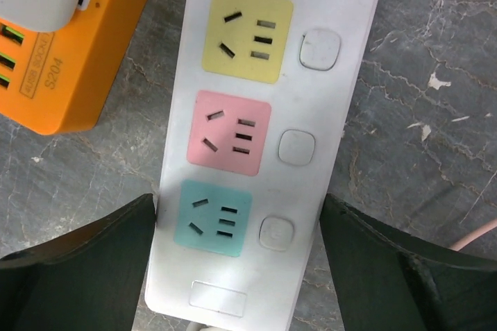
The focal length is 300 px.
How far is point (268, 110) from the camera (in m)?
0.128
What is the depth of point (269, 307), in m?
0.148
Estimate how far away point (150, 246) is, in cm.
14.2
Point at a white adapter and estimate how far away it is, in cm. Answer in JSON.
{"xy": [40, 14], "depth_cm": 11.6}
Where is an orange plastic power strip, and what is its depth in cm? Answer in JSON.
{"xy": [42, 73], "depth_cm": 13.7}
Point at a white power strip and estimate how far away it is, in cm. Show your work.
Location: (265, 79)
Edges: (166, 143), (332, 168)
Size in pixels = sqrt((332 - 166)^2 + (168 - 143)^2) = 168 px
Actual size ≈ 7.5 cm
Distance from the camera = focal length * actual size / size in pixels = 300 * 7.5 / 168 = 13.4 cm
